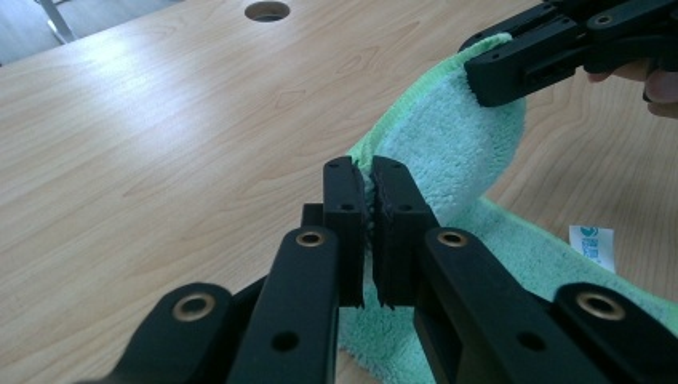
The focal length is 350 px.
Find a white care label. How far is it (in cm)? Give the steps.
Position in the image: (594, 244)
Edges: (578, 249), (613, 249)
Apparent size = 613 - 578 = 35 px
Physical size: about 2.2 cm
Depth = focal length * physical size / apparent size = 350 * 2.2 / 35 = 22.0 cm
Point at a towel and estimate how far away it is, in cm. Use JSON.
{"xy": [448, 152], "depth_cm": 13.4}
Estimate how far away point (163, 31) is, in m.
0.348
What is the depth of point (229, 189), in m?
0.227
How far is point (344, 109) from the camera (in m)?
0.279
